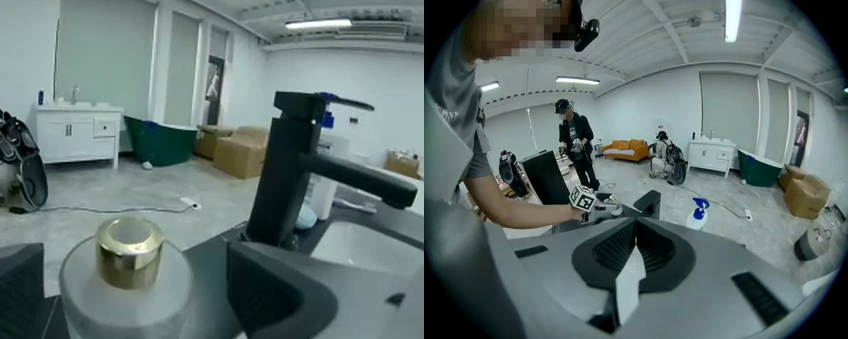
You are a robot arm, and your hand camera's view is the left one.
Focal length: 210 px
<question>depth from camera for the spot at <232, 46>
(Unit: m) Leave out the unit.</question>
<answer>3.91</answer>
<question>In this picture, how far from the camera is the spot at <94, 12>? (Unit: m) Leave out the unit.</question>
<answer>1.92</answer>
<question>Which object, the spot at <294, 11> or the spot at <84, 137>, has more distance to the camera?</question>
<answer>spot at <294, 11></answer>
<question>From where this photo was taken, how far away is the spot at <279, 9>? (Unit: m) Leave out the unit.</question>
<answer>3.06</answer>
<question>i need the depth for the spot at <324, 145>
(Unit: m) Leave out the unit.</question>
<answer>0.34</answer>
<question>Let me know the depth of the spot at <298, 124>. (Unit: m) Leave out the unit.</question>
<answer>0.22</answer>
